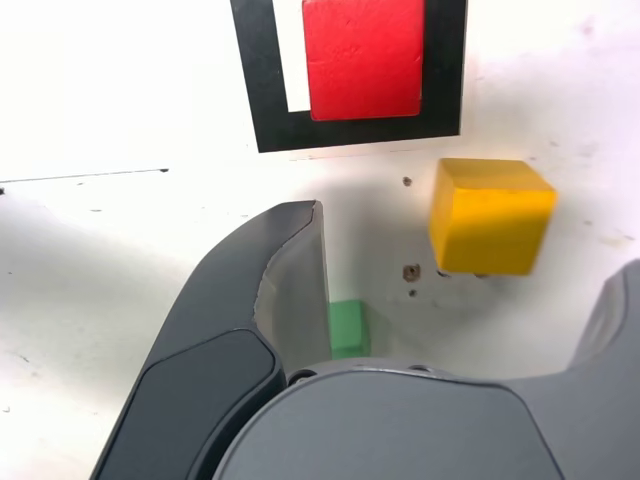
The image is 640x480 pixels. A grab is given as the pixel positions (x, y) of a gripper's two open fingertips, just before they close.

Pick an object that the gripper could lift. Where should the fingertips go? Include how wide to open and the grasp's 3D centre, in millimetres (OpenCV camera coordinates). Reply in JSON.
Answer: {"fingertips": [[411, 257], [554, 144]], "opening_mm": 83, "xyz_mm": [77, -17, 188]}

